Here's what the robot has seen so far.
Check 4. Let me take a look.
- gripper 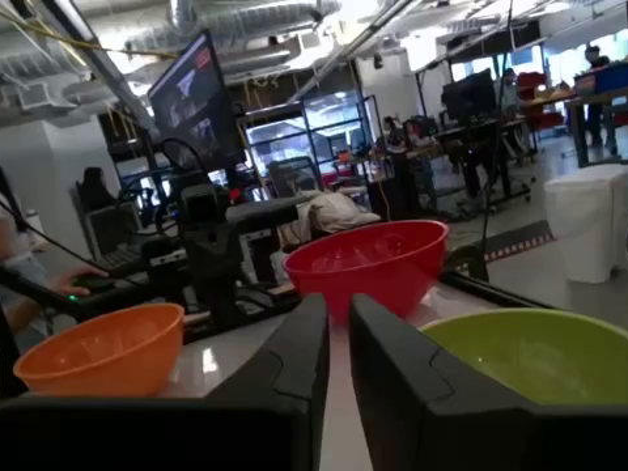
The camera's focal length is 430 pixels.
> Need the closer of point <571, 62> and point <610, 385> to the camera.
Point <610, 385>.
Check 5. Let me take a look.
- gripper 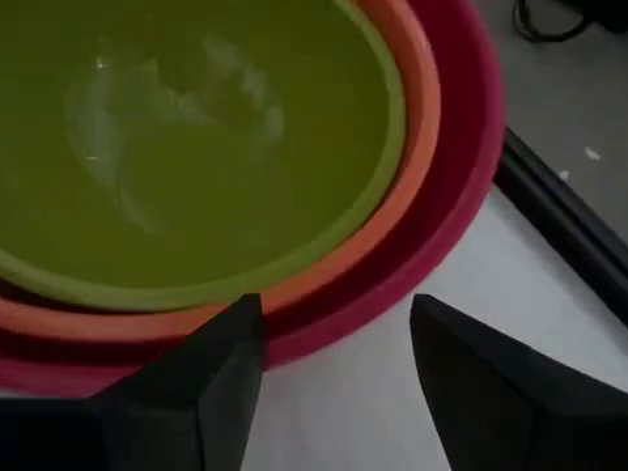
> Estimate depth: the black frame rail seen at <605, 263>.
0.8 ft.
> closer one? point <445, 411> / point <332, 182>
Point <445, 411>.
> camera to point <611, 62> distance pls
5.8 ft.
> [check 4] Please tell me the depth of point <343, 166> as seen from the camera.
17.3 ft.
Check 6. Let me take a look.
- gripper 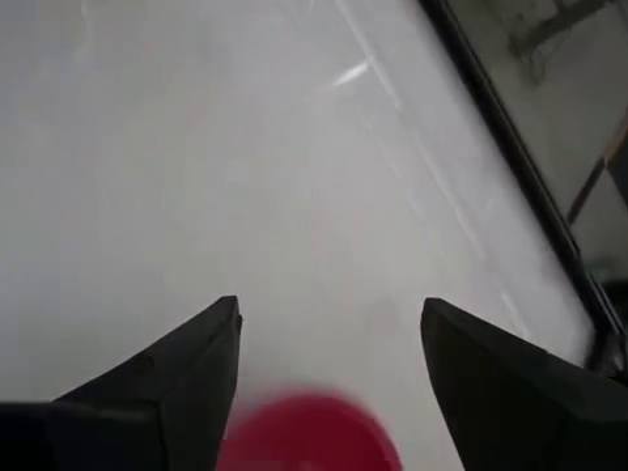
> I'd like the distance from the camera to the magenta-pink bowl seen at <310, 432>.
0.8 ft.
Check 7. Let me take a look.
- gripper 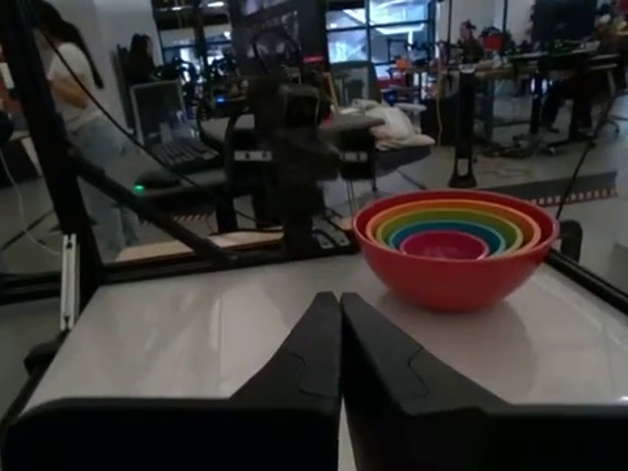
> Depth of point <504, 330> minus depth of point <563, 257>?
-0.4 ft.
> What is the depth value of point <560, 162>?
12.7 ft.
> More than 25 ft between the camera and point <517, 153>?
No.
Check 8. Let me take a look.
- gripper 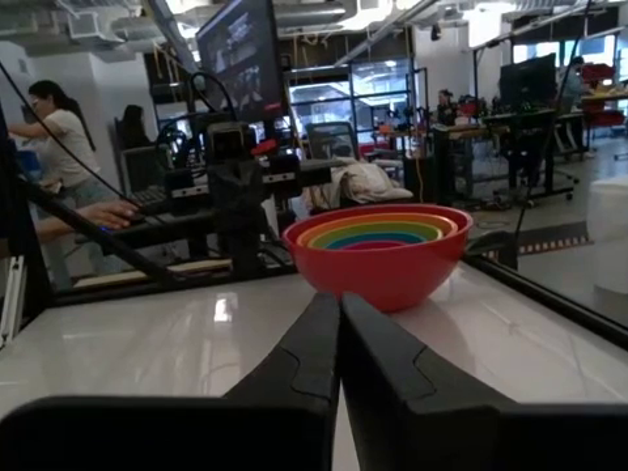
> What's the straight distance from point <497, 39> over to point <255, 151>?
17.6 ft.
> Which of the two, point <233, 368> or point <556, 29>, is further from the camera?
Point <556, 29>.
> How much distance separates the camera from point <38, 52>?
14.1 ft.
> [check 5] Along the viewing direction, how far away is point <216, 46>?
0.7 ft.
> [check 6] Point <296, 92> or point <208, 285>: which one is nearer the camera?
Point <208, 285>.
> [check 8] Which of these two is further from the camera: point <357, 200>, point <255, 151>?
Point <357, 200>.
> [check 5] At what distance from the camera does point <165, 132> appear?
0.6 ft.
